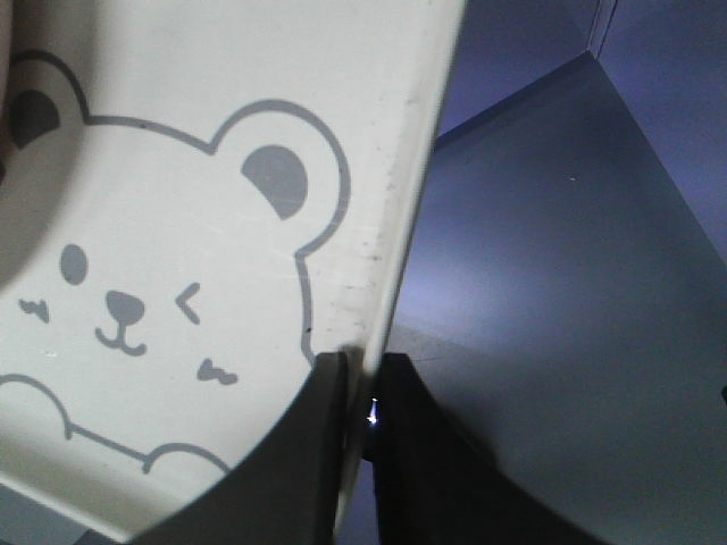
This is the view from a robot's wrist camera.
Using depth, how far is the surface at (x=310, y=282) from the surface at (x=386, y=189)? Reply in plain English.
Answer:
It's about 0.026 meters.
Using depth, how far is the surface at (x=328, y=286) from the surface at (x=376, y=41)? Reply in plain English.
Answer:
It's about 0.051 meters.
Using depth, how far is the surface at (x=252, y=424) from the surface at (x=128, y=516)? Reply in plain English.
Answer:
It's about 0.041 meters.
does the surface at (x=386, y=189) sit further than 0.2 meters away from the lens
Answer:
No.
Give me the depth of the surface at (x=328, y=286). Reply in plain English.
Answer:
Depth: 0.120 meters.
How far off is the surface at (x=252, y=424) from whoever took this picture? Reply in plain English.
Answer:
0.132 meters, roughly.
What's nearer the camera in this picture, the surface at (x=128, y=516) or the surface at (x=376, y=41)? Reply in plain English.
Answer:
The surface at (x=376, y=41) is the nearer one.
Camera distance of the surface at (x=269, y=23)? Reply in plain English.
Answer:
It's 0.119 meters away.
